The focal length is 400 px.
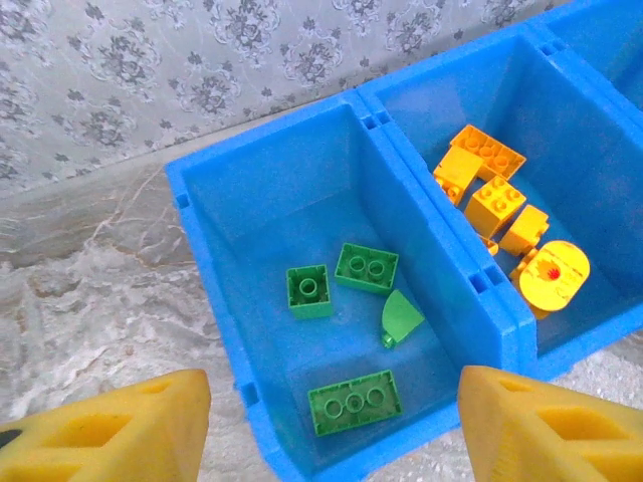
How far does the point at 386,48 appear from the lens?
438 millimetres

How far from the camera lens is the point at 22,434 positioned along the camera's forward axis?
0.205 ft

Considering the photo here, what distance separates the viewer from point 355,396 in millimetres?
292

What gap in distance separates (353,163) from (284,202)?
0.071 metres

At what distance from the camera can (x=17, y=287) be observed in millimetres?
375

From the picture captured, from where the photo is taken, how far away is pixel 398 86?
0.303 m

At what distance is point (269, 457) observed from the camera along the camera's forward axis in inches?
7.90

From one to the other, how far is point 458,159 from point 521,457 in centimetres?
32.6

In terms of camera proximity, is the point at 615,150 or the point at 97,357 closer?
the point at 615,150

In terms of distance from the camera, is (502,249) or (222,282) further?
(502,249)

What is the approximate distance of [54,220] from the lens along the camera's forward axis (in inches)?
15.96

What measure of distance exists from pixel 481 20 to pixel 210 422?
0.498 meters

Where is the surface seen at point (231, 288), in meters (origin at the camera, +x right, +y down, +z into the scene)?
(-0.066, 0.033, 0.273)

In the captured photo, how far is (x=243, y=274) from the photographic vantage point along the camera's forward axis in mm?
353

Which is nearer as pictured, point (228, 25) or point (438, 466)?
point (438, 466)

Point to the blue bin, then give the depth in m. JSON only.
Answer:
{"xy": [422, 221], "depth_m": 0.257}

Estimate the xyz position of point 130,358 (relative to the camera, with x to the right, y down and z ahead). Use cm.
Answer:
(-16.9, 10.1, 33.7)

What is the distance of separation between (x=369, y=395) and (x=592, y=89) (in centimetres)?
27.6
